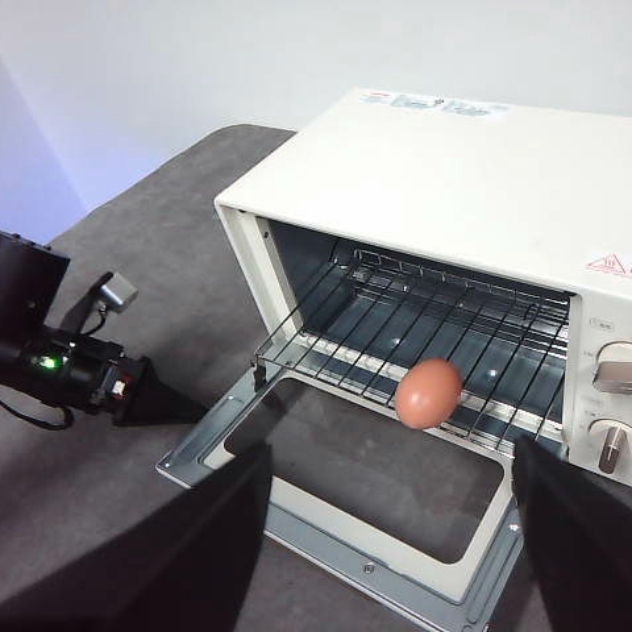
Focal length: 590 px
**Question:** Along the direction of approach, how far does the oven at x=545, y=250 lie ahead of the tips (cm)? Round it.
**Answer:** The axial distance from the jaws to the oven at x=545, y=250 is 25 centimetres.

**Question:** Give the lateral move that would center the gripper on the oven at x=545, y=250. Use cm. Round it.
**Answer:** To be in line with the oven at x=545, y=250, the fingertips should slide 9 centimetres right.

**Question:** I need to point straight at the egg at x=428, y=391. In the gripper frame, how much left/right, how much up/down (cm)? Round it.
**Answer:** The in-plane displacement from the gripper axis to the egg at x=428, y=391 amounts to 3 centimetres right and 14 centimetres down.

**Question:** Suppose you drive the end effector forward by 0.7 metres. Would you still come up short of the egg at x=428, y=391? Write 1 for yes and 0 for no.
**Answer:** 0

